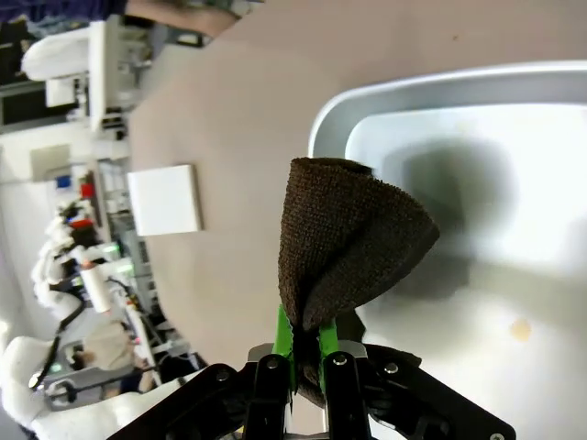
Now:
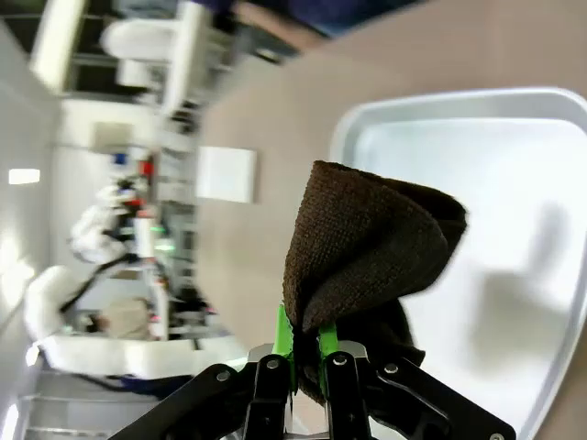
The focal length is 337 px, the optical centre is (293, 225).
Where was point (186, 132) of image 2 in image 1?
[121, 138]
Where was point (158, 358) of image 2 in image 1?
hidden
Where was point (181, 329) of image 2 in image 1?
[164, 346]
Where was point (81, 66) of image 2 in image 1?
[4, 98]
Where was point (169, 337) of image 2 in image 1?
[154, 359]
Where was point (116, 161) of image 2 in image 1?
[60, 186]
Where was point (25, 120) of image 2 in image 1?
out of view
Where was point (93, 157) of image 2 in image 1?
[37, 187]
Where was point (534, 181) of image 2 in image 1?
out of view
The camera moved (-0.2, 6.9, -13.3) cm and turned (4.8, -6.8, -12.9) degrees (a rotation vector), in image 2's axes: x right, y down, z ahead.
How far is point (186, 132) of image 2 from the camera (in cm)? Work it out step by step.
In image 1: (121, 138)
Lens distortion: too large to triangulate
Depth by eye: about 487.0 cm
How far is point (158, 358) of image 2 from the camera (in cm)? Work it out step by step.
In image 1: hidden, so can't triangulate
Depth by eye: about 82.4 cm
